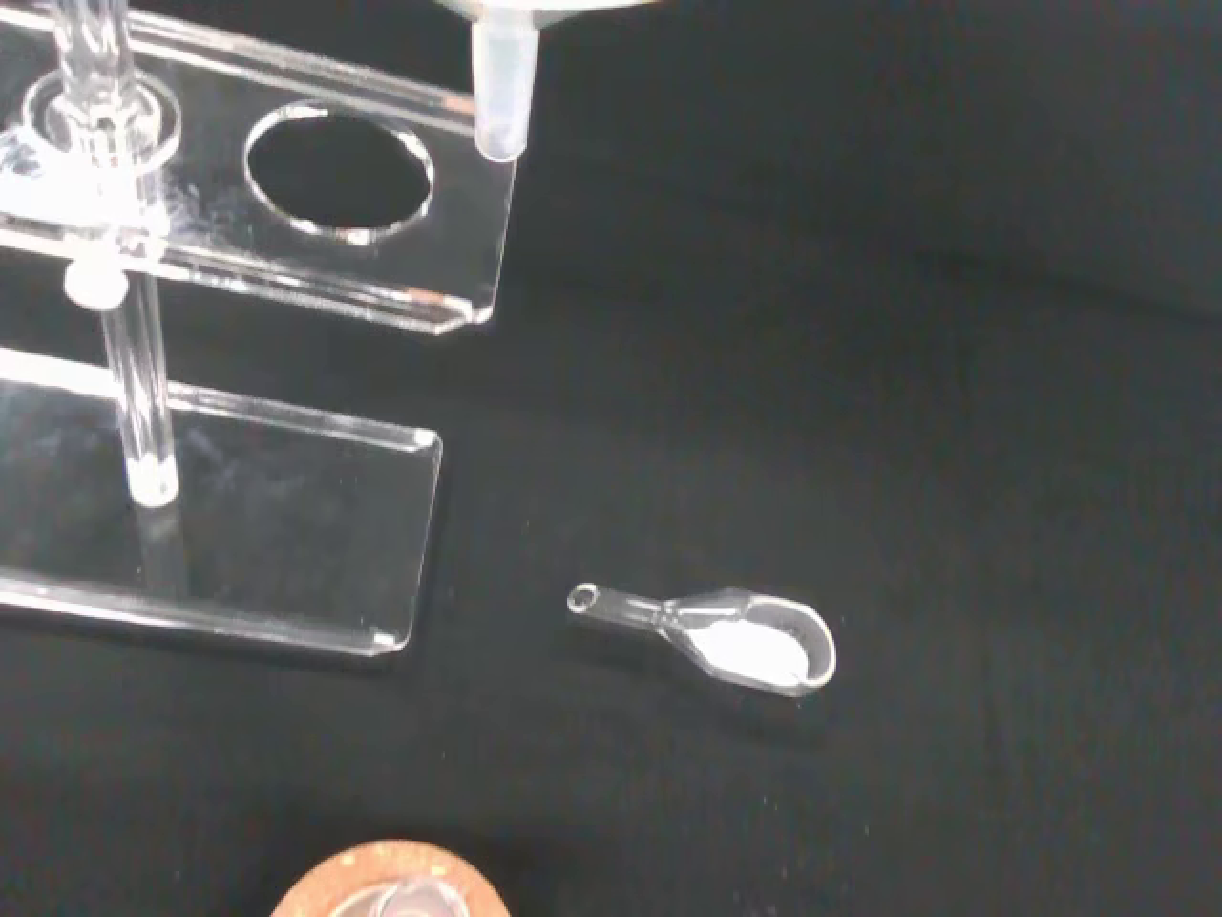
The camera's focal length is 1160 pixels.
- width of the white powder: 0.9 inches
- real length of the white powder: 2.0 inches
